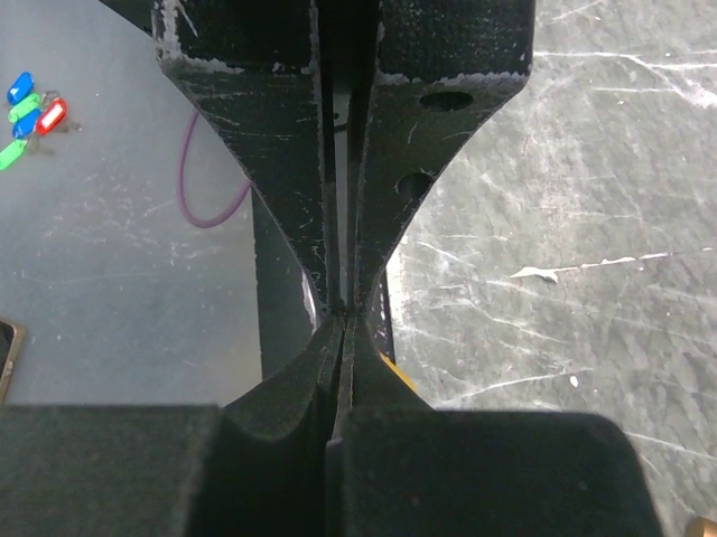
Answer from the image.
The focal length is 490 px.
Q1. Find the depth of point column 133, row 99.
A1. 53.4 cm.

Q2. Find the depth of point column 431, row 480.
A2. 3.0 cm.

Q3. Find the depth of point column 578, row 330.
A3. 36.1 cm.

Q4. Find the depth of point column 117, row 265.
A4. 50.3 cm.

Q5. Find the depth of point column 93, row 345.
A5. 49.7 cm.

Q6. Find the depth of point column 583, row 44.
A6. 39.4 cm.

